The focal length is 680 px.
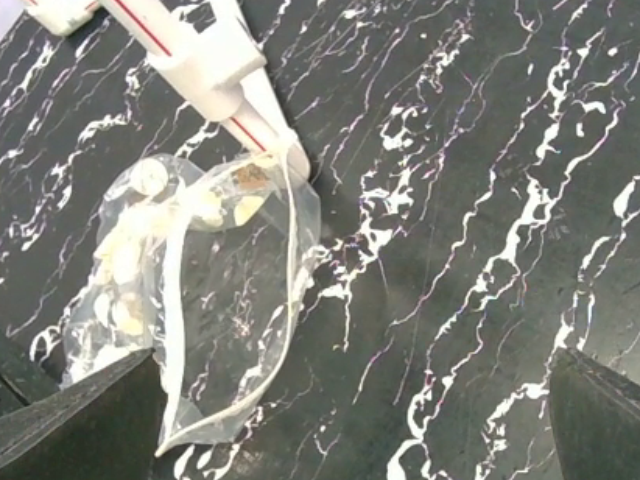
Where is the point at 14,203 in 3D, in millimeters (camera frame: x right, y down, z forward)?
(-313, -37, 716)

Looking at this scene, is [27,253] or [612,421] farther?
[27,253]

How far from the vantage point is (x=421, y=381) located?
44.6cm

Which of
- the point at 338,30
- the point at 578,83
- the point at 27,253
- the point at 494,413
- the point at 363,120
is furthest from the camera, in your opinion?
the point at 27,253

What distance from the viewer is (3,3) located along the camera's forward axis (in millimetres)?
874

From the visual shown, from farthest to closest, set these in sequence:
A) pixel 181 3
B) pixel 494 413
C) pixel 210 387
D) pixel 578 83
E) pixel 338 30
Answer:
pixel 181 3, pixel 338 30, pixel 210 387, pixel 578 83, pixel 494 413

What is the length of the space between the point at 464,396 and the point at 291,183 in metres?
0.19

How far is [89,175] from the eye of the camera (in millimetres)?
683

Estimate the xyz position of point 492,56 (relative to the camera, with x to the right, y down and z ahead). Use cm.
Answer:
(13.6, -14.3, 52.9)

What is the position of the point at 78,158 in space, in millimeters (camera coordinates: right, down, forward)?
(-242, -82, 701)

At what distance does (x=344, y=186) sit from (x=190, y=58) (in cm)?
17.0

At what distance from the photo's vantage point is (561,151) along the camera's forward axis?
1.542 feet

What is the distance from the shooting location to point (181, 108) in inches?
26.15

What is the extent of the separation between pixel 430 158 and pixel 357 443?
8.62 inches

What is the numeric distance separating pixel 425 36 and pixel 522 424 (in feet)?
1.08

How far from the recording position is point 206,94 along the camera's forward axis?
43.9 centimetres

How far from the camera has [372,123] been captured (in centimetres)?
55.4

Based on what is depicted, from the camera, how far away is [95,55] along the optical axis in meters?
0.76

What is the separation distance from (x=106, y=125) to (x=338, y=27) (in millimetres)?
259

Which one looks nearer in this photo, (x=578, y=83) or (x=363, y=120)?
(x=578, y=83)

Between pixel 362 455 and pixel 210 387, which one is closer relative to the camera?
pixel 362 455

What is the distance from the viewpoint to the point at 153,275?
0.51 metres

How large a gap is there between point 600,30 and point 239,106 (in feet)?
0.90
